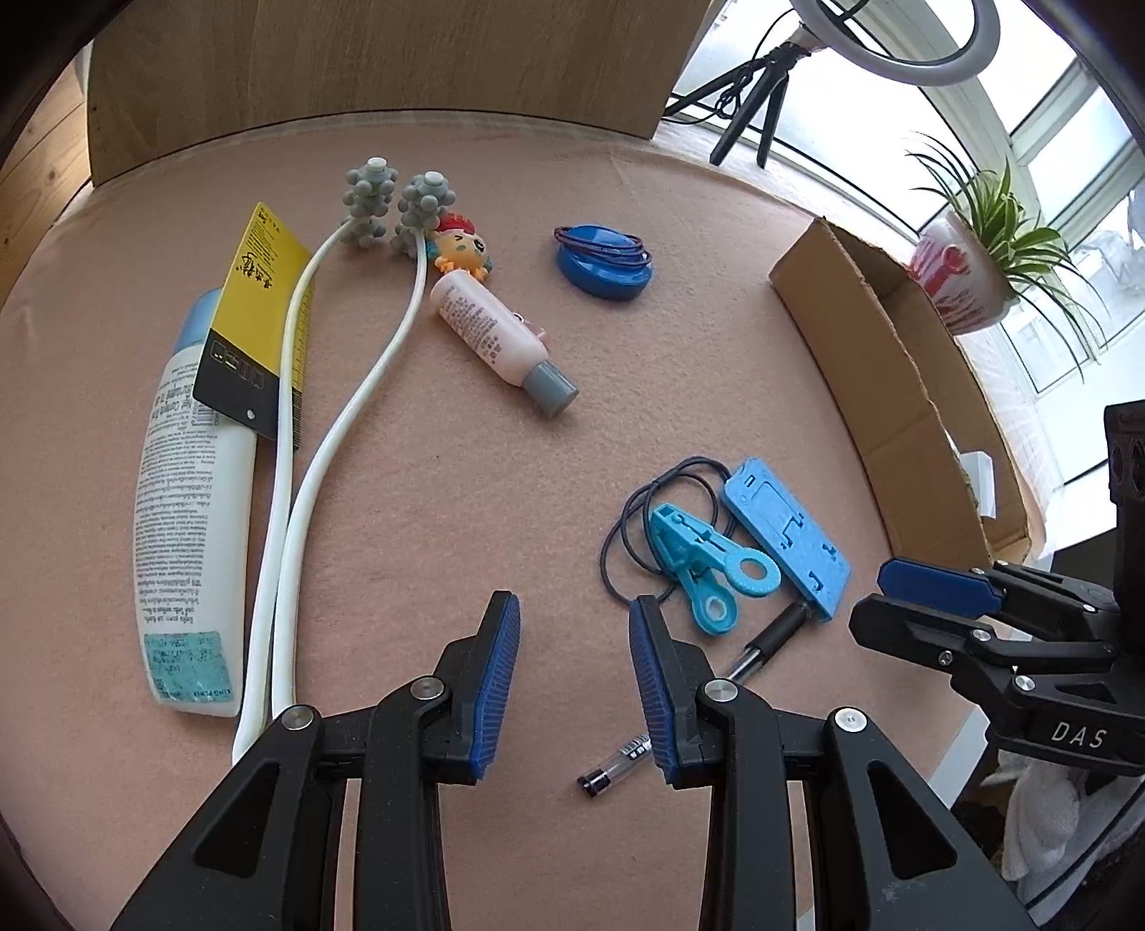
Between the white tube near (284, 651) and the white lotion bottle near (466, 305), the one closer to the camera is the white tube.
In reality, the white lotion bottle near (466, 305) is 2 centimeters wide.
The straight-line distance between the white lotion bottle near (466, 305) and the white tube near (284, 651) is 13 centimeters.
